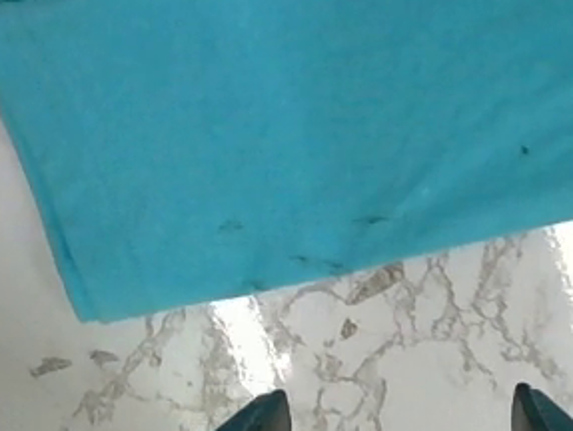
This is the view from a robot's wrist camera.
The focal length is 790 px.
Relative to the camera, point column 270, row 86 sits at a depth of 0.279m.
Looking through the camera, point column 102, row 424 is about 0.309m away.
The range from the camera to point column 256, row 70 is 0.278m.
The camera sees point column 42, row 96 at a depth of 0.284m.
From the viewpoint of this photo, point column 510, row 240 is 0.286m away.
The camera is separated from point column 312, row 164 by 0.283m.
